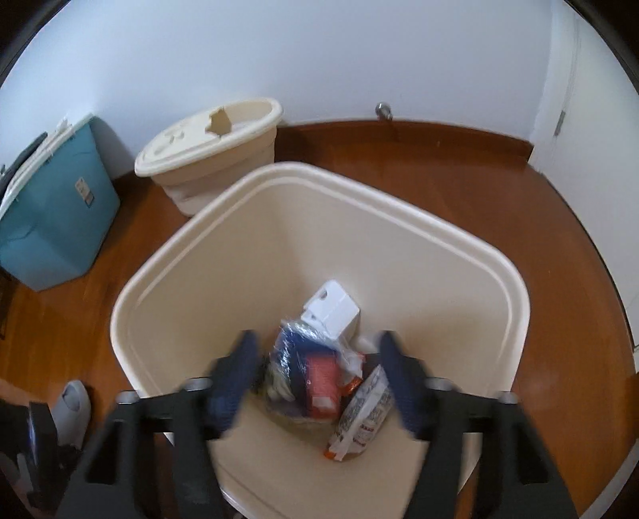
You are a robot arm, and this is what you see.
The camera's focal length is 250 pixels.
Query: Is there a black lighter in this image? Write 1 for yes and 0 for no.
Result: 0
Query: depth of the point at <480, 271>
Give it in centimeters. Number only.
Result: 14
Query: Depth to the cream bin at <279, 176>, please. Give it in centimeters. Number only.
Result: 20
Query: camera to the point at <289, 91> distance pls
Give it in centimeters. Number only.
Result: 57
